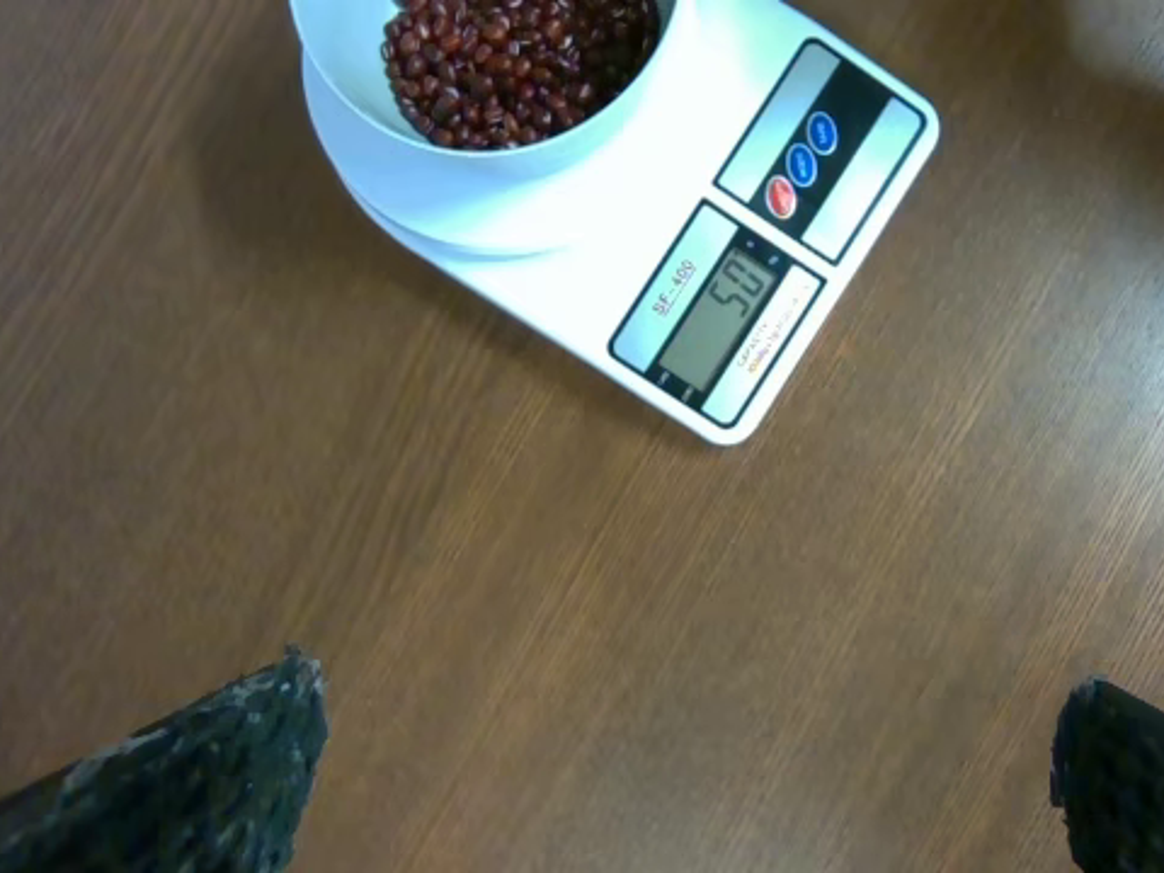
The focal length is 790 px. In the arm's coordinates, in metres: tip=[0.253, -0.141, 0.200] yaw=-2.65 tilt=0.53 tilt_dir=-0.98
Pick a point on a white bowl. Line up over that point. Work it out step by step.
White bowl: at (520, 161)
Spot straight below the gripper: (729, 565)
Offset right in the image ~ -0.064 m
Offset up in the image ~ 0.130 m
Image right, in the arm's axes = (cos(yaw), sin(yaw)) = (cos(-2.65), sin(-2.65)) = (-0.882, -0.472)
Image up, in the arm's axes = (-sin(yaw), cos(yaw)) = (0.472, -0.882)
Move = offset right * image right + offset up * image up = -0.064 * (-0.882, -0.472) + 0.130 * (0.472, -0.882) = (0.118, -0.084) m
Goal = tip + move = (0.253, -0.141) + (0.118, -0.084) = (0.371, -0.225) m
Length of the move = sqrt(0.118**2 + (-0.084)**2) = 0.145 m
Lined up before the move (within 0.02 m)? 0.145 >= 0.02, so no
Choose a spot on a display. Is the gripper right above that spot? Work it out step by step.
Display: at (731, 301)
Spot straight below the gripper: (729, 565)
Offset right in the image ~ 0.001 m
Offset up in the image ~ 0.098 m
Image right, in the arm's axes = (cos(yaw), sin(yaw)) = (cos(-2.65), sin(-2.65)) = (-0.882, -0.472)
Image up, in the arm's axes = (-sin(yaw), cos(yaw)) = (0.472, -0.882)
Move = offset right * image right + offset up * image up = 0.001 * (-0.882, -0.472) + 0.098 * (0.472, -0.882) = (0.045, -0.087) m
Goal = tip + move = (0.253, -0.141) + (0.045, -0.087) = (0.298, -0.228) m
Length of the move = sqrt(0.045**2 + (-0.087)**2) = 0.098 m
Lined up (within 0.02 m)? 0.098 >= 0.02, so no
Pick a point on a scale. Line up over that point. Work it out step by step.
Scale: at (677, 253)
Spot straight below the gripper: (729, 565)
Offset right in the image ~ -0.020 m
Offset up in the image ~ 0.116 m
Image right, in the arm's axes = (cos(yaw), sin(yaw)) = (cos(-2.65), sin(-2.65)) = (-0.882, -0.472)
Image up, in the arm's axes = (-sin(yaw), cos(yaw)) = (0.472, -0.882)
Move = offset right * image right + offset up * image up = -0.020 * (-0.882, -0.472) + 0.116 * (0.472, -0.882) = (0.072, -0.093) m
Goal = tip + move = (0.253, -0.141) + (0.072, -0.093) = (0.325, -0.234) m
Length of the move = sqrt(0.072**2 + (-0.093)**2) = 0.118 m
Lined up before the move (within 0.02 m)? 0.118 >= 0.02, so no
